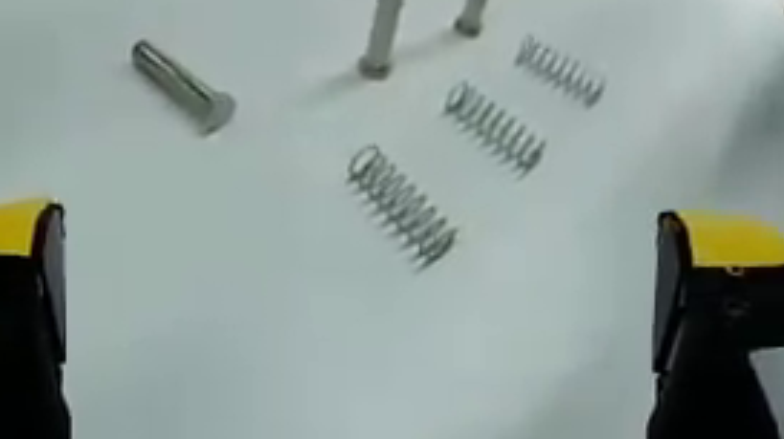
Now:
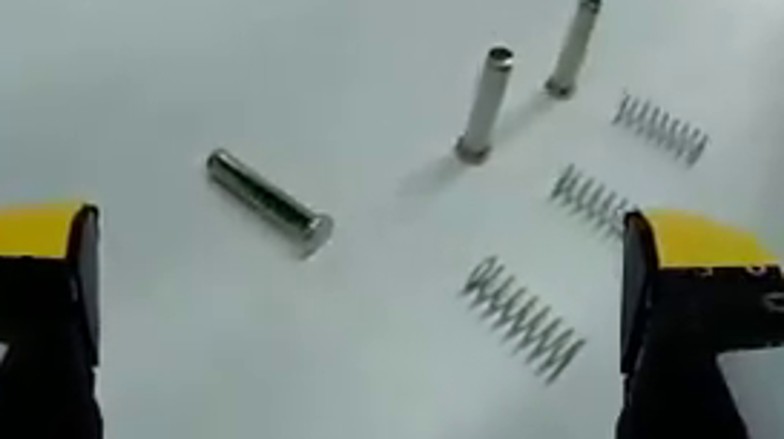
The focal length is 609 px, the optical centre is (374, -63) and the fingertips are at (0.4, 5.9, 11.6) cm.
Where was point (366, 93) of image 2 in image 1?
[284, 13]
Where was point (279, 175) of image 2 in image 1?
[190, 64]
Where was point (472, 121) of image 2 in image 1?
[373, 40]
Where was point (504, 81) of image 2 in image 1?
out of view
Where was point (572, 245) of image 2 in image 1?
[462, 157]
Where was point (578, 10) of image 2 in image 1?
out of view
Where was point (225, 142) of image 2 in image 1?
[148, 36]
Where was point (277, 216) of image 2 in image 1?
[185, 94]
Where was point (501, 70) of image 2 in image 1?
out of view
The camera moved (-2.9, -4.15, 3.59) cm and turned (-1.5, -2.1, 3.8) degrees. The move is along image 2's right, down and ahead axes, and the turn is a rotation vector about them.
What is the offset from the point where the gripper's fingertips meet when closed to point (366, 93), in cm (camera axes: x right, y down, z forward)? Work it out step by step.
Match in image 1: (284, 13)
Lens distortion: small
With the camera's turn undone = (284, 13) rotated by (1.5, 2.1, -3.8) degrees = (312, 2)
Disparity in y = 2 - 93 = -91 px
Pixels from centre = 2 - (-63) = 65 px
Depth = (focal length * move down - pixels from centre * move ahead) / disparity = (609 * (-4.15) - 65 * 3.59) / (-91) = (-2527.35 - 233.35) / (-91) = -2760.7 / (-91) = 30.3 cm
Right of the camera = (x - centre x) * depth / focal length = (366 - 374) * 30.3 / 609 = -0.4 cm
Down from the camera = (y - centre y) * depth / focal length = (93 - (-63)) * 30.3 / 609 = 7.8 cm
From the fingertips = (right, down, depth) - fingertips = (-0.4, 7.8, 30.3) - (0.4, 5.9, 11.6) = (-0.8, 1.9, 18.7) cm
Between the fingers? no
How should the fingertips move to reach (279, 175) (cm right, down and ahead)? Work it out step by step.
Match in image 1: (190, 64)
Lens distortion: too large to triangulate
Depth: about 24.3 cm
Right of the camera: about -4.0 cm
Down from the camera: about 10.1 cm
From the fingertips = (right, down, depth) - fingertips = (-4.0, 10.1, 24.3) - (0.4, 5.9, 11.6) = (-4.4, 4.2, 12.7) cm
Between the fingers? no
